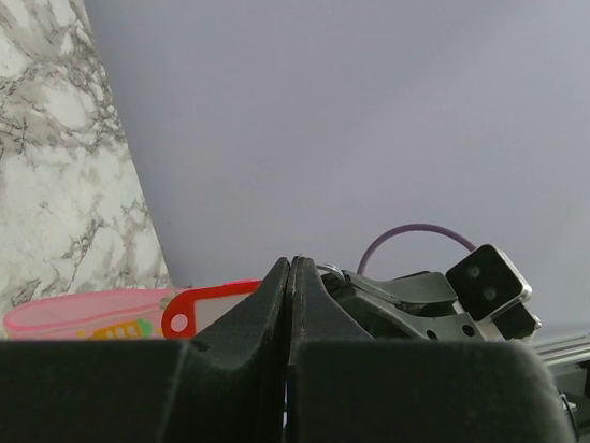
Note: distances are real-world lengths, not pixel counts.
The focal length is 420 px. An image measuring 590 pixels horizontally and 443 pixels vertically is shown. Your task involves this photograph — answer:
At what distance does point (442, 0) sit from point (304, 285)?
2.080ft

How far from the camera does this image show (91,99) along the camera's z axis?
0.51 m

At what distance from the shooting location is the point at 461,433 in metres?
0.03

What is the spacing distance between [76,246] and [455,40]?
0.58m

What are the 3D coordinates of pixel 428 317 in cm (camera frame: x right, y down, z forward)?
(7.3, 5.3, 22.9)

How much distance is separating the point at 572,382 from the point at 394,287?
368.6 cm

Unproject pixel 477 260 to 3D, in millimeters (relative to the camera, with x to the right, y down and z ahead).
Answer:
(123, 26, 278)

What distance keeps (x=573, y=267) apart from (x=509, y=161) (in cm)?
26.2

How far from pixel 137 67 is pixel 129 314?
534 mm

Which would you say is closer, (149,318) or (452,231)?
(149,318)

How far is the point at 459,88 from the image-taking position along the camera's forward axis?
2.112ft

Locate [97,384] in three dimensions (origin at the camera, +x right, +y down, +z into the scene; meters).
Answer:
(-0.015, 0.012, 0.032)

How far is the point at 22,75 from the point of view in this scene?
0.38 m

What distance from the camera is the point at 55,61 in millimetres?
439

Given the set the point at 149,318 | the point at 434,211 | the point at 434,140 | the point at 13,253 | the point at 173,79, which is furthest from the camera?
the point at 434,211

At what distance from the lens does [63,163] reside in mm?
419

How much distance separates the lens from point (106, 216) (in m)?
0.49

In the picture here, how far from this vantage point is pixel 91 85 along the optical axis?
0.52 m

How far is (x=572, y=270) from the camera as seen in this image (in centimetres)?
77.2

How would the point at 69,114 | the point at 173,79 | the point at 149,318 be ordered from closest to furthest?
the point at 149,318 < the point at 69,114 < the point at 173,79

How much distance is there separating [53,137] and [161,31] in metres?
0.27

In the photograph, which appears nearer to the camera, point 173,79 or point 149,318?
point 149,318
